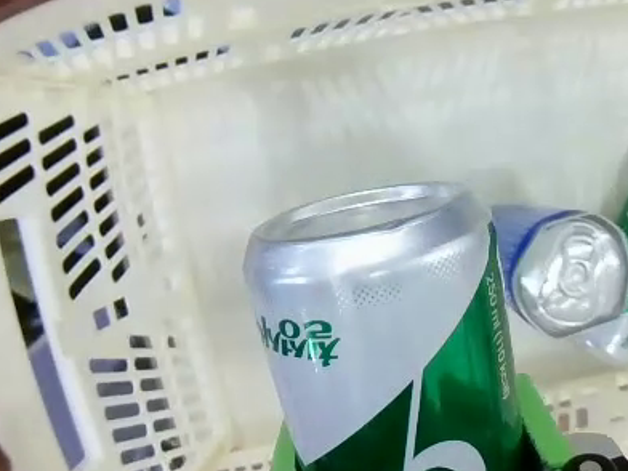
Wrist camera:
Query: Camera distance of the green can at (393, 410)?
Result: 99 millimeters.
Query: Looking at this photo, what's the depth of the point at (447, 20)?
Result: 312 millimeters.
Query: Which is closest to the camera between the point at (414, 7) and the point at (45, 295)?
Result: The point at (45, 295).
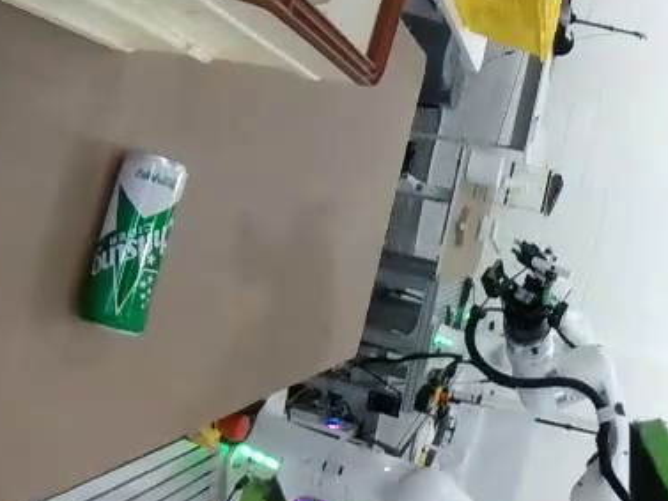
Query: Camera distance of the can at (132, 243)?
Result: 462 millimeters.
Query: Looking at this photo, what's the depth of the point at (380, 377)?
Result: 2833 millimeters.
Query: Which is closest to the camera between the point at (608, 107) and the point at (358, 423)?
Result: The point at (358, 423).
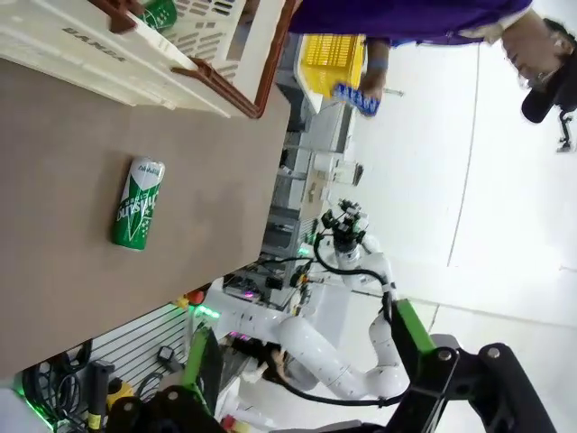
Query: Camera distance of the point at (512, 262)?
Result: 3739 millimeters.
Query: Looking at this photo, what's the depth of the point at (259, 30)?
Result: 354 millimeters.
Query: Which is closest to the camera between the point at (23, 361) and the point at (441, 222)?
Result: The point at (23, 361).
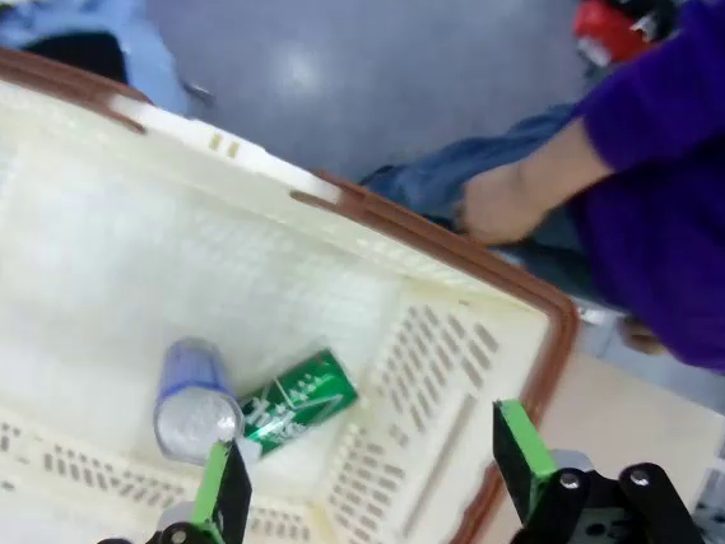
Query: Camera distance of the Shopping basket at (449, 241)?
Result: 197 millimeters.
Query: Looking at this photo, what's the depth of the blue can at (194, 391)?
Result: 237 millimeters.
Query: Which is closest to the camera between the point at (94, 185) and the point at (659, 522)?
Result: The point at (659, 522).
